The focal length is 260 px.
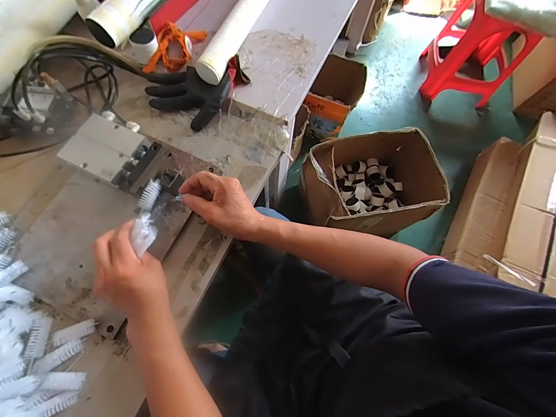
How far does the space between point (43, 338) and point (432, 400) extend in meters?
0.484

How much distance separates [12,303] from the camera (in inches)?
15.13

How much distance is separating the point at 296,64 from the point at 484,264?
3.460 ft

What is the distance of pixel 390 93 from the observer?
4.807 ft

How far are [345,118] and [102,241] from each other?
3.342 feet

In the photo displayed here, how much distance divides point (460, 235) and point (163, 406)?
47.22 inches

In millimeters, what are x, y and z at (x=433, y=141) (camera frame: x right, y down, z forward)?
(832, -358, 1395)

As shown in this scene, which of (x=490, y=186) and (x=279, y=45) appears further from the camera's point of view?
(x=490, y=186)

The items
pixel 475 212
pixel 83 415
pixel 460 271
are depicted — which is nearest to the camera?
pixel 460 271

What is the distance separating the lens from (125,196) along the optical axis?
0.460m

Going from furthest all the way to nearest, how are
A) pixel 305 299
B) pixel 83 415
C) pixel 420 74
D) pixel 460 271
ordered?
1. pixel 420 74
2. pixel 305 299
3. pixel 83 415
4. pixel 460 271

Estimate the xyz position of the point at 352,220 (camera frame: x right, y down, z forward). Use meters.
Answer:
(0.234, 0.038, 0.823)

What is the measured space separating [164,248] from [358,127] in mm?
1275

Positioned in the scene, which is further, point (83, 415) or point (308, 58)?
point (308, 58)

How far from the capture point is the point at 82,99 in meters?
0.525

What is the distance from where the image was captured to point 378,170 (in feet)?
3.743

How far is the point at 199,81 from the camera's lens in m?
0.515

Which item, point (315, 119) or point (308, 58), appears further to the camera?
point (315, 119)

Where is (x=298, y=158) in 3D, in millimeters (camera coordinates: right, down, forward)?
(101, -253, 1308)

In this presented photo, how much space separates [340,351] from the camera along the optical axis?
0.464 meters

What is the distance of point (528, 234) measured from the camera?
91.6 centimetres

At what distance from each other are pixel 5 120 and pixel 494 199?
157.7 centimetres

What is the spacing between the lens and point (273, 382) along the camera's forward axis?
1.621 feet
